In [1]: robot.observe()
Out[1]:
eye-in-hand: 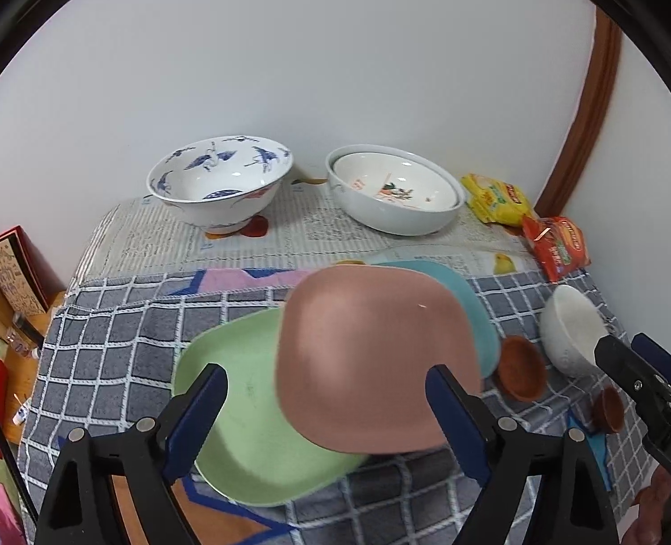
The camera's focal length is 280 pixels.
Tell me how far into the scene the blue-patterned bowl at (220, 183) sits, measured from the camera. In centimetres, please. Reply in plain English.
The blue-patterned bowl at (220, 183) lies at roughly 36.2 cm from the camera.
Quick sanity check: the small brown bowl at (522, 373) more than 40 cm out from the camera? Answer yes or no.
No
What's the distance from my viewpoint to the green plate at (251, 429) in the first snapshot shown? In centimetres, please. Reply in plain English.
The distance between the lens and the green plate at (251, 429) in the first snapshot shown is 17.7 cm.
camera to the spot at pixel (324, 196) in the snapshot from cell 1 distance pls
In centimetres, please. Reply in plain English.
The photo places the spot at pixel (324, 196) in the snapshot from cell 1 at a depth of 41.0 cm.
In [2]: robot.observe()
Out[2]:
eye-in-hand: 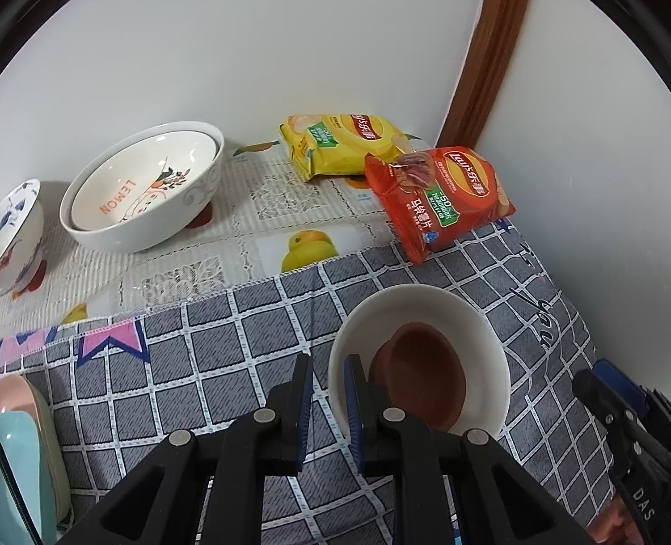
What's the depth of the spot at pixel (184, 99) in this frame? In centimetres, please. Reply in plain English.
The distance from the camera to the spot at pixel (184, 99) is 26.6 cm.
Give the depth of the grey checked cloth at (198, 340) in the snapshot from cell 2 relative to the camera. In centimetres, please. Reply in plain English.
The estimated depth of the grey checked cloth at (198, 340) in the snapshot from cell 2 from the camera is 18.9 cm.
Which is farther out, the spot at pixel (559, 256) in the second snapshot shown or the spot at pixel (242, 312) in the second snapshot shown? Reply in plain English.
Seen from the camera, of the spot at pixel (559, 256) in the second snapshot shown and the spot at pixel (242, 312) in the second snapshot shown the further one is the spot at pixel (559, 256) in the second snapshot shown.
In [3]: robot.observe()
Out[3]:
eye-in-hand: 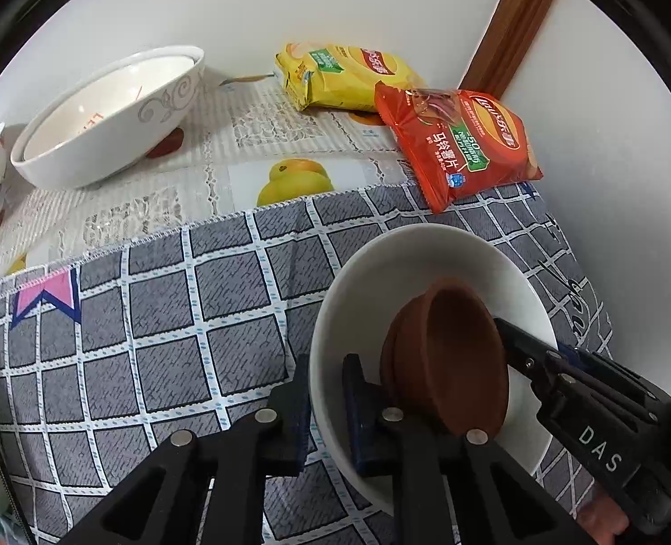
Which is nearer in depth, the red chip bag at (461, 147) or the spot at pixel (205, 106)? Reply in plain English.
Between the red chip bag at (461, 147) and the spot at pixel (205, 106), the one that comes first in depth is the red chip bag at (461, 147).
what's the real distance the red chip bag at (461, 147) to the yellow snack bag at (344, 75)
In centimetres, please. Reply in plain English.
Straight-line distance, the red chip bag at (461, 147) to the yellow snack bag at (344, 75): 12.8 cm.
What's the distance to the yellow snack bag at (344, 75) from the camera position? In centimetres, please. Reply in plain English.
The distance between the camera and the yellow snack bag at (344, 75) comes out to 21.2 cm.
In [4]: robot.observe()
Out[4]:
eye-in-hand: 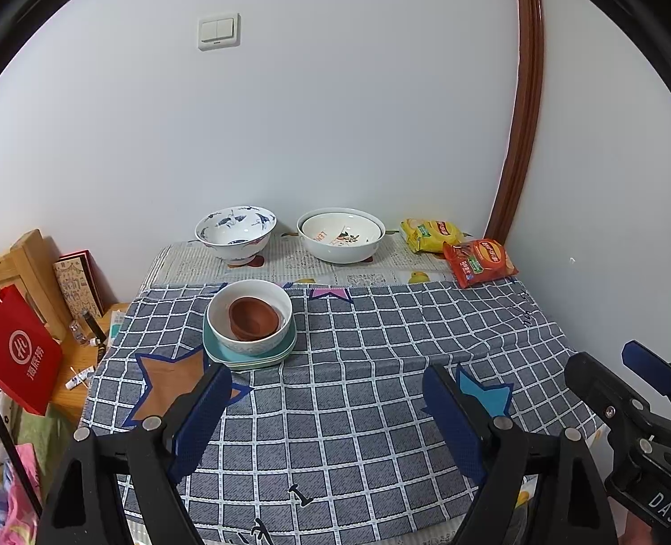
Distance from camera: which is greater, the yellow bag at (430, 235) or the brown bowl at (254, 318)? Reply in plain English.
Between the yellow bag at (430, 235) and the brown bowl at (254, 318), the more distant from the lens is the yellow bag.
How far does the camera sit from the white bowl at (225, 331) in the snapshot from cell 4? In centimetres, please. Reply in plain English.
The white bowl at (225, 331) in the snapshot from cell 4 is at a depth of 35.5 cm.
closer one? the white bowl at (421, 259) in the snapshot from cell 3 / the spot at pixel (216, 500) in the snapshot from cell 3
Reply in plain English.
In the depth comparison of the white bowl at (421, 259) in the snapshot from cell 3 and the spot at pixel (216, 500) in the snapshot from cell 3, the closer one is the spot at pixel (216, 500) in the snapshot from cell 3.
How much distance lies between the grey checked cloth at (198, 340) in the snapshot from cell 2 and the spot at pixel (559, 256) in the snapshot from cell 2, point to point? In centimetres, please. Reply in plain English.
The real-world distance between the grey checked cloth at (198, 340) in the snapshot from cell 2 and the spot at pixel (559, 256) in the snapshot from cell 2 is approximately 54.4 cm.
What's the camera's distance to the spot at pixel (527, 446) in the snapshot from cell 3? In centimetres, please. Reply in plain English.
The spot at pixel (527, 446) in the snapshot from cell 3 has a depth from the camera of 8.9 cm.
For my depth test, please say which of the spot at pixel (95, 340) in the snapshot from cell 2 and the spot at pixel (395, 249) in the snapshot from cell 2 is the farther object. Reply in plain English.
Comparing the spot at pixel (95, 340) in the snapshot from cell 2 with the spot at pixel (395, 249) in the snapshot from cell 2, the object at greater depth is the spot at pixel (395, 249) in the snapshot from cell 2.
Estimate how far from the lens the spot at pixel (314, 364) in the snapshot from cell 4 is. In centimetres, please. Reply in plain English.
The distance from the camera to the spot at pixel (314, 364) in the snapshot from cell 4 is 37.0 cm.
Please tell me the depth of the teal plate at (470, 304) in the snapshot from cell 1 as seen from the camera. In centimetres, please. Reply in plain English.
From where the picture was taken, the teal plate at (470, 304) in the snapshot from cell 1 is about 26.6 cm away.
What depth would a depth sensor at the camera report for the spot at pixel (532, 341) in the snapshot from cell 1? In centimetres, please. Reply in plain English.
The spot at pixel (532, 341) in the snapshot from cell 1 lies at roughly 27.2 cm from the camera.
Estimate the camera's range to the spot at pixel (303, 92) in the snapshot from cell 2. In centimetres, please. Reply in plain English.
The distance between the lens and the spot at pixel (303, 92) in the snapshot from cell 2 is 33.6 cm.
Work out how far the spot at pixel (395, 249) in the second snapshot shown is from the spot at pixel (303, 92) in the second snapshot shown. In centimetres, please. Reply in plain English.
Measured in 3D, the distance from the spot at pixel (395, 249) in the second snapshot shown to the spot at pixel (303, 92) in the second snapshot shown is 26.8 cm.
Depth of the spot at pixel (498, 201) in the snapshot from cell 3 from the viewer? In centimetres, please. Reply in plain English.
From the lens, the spot at pixel (498, 201) in the snapshot from cell 3 is about 23.7 cm away.
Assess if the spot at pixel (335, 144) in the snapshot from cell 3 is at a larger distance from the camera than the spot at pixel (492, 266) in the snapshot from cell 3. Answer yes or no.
Yes
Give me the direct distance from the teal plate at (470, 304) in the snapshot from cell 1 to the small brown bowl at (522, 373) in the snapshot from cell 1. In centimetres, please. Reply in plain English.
In the real scene, the teal plate at (470, 304) in the snapshot from cell 1 and the small brown bowl at (522, 373) in the snapshot from cell 1 are separated by 9.7 cm, point to point.
